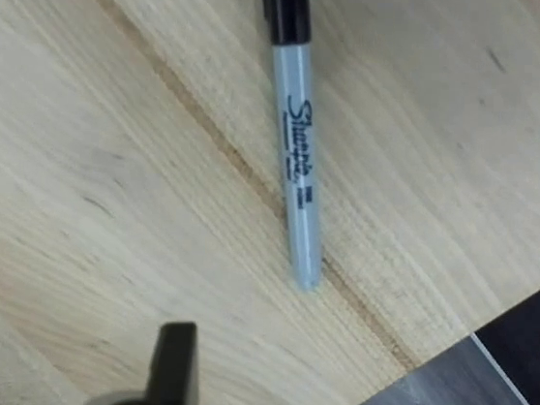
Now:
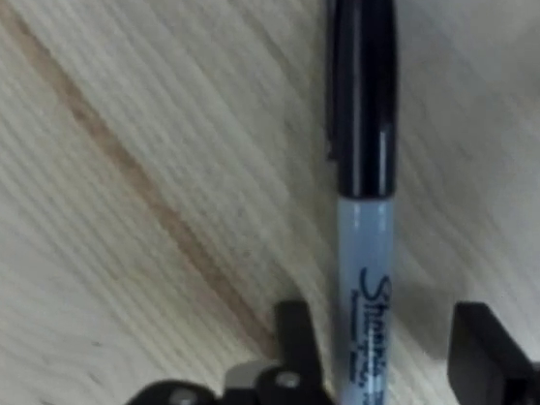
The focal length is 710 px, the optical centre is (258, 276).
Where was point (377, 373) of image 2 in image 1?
[306, 173]
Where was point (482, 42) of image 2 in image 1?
out of view
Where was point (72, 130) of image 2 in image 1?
[91, 5]
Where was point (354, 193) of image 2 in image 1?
[280, 40]
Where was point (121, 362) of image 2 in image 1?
[135, 170]
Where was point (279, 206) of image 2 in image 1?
[235, 55]
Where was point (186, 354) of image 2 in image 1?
[177, 164]
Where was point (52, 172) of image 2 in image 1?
[80, 35]
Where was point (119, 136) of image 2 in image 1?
[122, 7]
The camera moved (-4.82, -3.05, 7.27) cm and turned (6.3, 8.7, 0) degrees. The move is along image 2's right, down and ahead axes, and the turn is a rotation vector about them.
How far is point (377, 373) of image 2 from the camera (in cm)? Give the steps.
In image 1: (306, 173)
Lens distortion: small
Without the rotation = (306, 173) rotated by (-6.3, -8.7, 0) degrees = (198, 252)
Disparity in x = 198 - 377 = -179 px
Pixels from centre = 198 - 258 = -60 px
Depth = (focal length * move right - pixels from centre * move ahead) / disparity = (710 * (-4.82) - (-60) * 7.27) / (-179) = (-3422.2 - (-436.2)) / (-179) = -2986 / (-179) = 16.7 cm
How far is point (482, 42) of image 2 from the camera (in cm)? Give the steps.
In image 1: out of view, so can't triangulate
Estimated depth: about 15.6 cm
